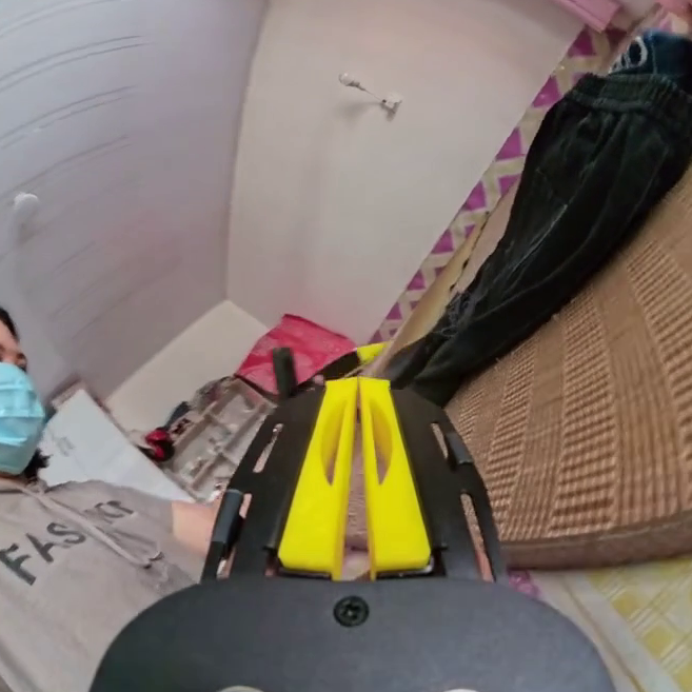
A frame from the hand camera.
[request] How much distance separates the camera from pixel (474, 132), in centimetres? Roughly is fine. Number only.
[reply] 183
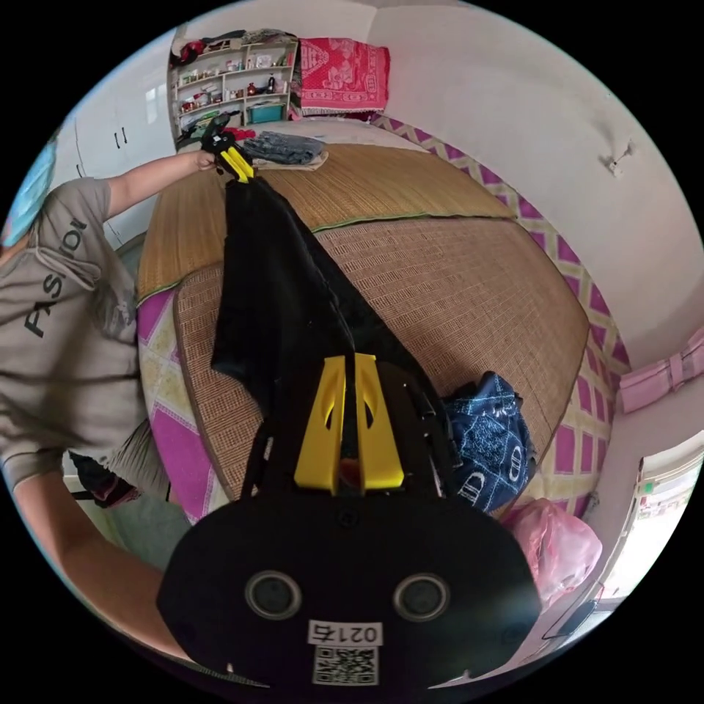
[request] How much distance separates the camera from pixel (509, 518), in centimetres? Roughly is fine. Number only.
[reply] 42
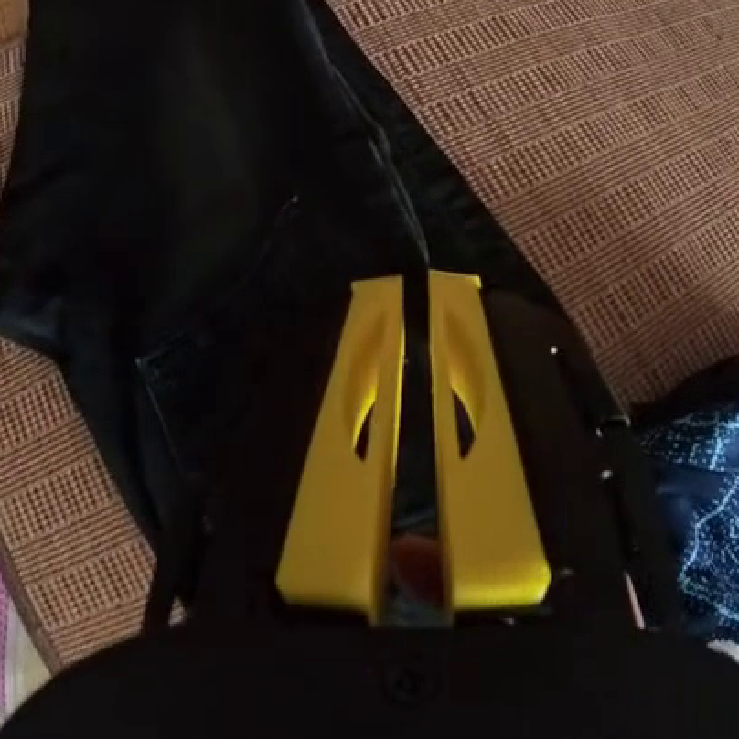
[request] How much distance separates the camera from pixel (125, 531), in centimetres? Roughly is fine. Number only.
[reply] 40
